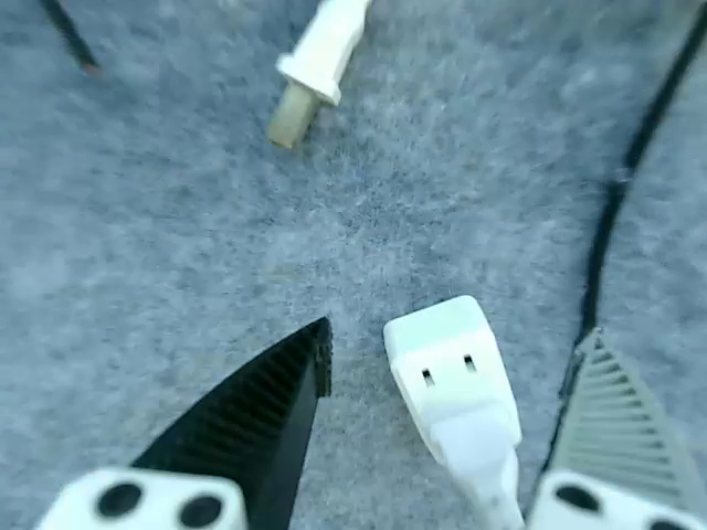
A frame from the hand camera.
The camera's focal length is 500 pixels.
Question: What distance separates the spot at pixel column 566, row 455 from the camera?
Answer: roughly 8.3 centimeters

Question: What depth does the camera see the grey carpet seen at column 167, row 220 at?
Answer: roughly 14.0 centimeters

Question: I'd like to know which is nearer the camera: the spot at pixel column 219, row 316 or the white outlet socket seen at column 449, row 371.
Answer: the white outlet socket seen at column 449, row 371

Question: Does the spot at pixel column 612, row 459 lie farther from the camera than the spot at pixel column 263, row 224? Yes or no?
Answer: no

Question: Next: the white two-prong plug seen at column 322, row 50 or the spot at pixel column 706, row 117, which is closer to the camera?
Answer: the white two-prong plug seen at column 322, row 50

